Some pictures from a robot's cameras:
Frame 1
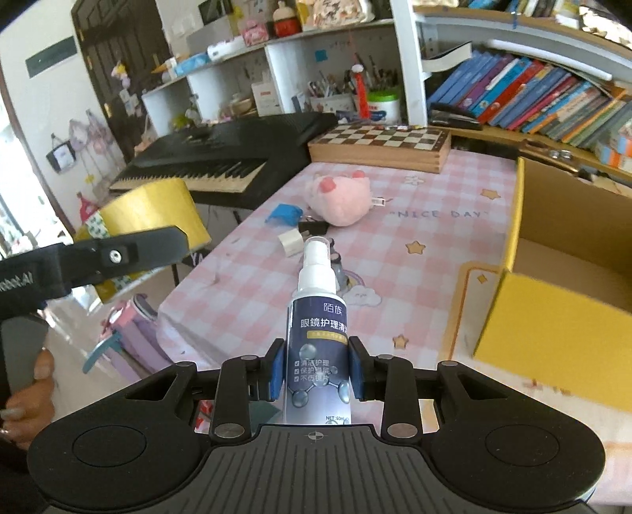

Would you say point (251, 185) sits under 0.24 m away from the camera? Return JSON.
{"result": false}
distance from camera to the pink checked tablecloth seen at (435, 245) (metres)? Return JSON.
{"result_m": 0.366}
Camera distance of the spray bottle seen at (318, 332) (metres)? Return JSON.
{"result_m": 0.120}
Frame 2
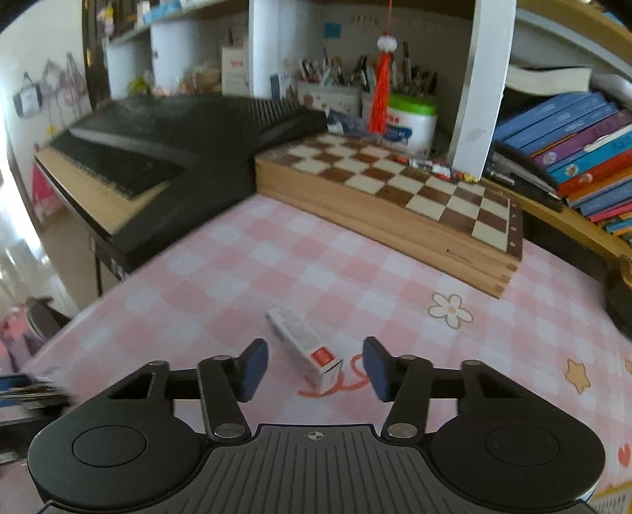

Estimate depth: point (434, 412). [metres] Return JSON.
{"result_m": 0.157}
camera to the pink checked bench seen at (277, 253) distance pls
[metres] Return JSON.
{"result_m": 0.259}
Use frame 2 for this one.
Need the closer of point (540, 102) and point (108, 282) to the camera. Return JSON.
{"result": "point (540, 102)"}
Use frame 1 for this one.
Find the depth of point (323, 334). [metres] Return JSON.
{"result_m": 0.119}
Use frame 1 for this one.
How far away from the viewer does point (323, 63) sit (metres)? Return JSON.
{"result_m": 0.828}
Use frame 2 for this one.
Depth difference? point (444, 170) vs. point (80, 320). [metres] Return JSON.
{"result_m": 0.124}
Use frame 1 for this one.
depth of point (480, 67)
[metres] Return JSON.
{"result_m": 0.469}
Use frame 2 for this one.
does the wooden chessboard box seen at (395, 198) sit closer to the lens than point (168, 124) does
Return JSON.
{"result": true}
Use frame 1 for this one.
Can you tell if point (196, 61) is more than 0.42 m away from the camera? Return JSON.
{"result": true}
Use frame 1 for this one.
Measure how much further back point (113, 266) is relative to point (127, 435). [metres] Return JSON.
{"result_m": 0.054}
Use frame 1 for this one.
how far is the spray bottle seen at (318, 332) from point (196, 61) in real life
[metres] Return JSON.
{"result_m": 1.153}
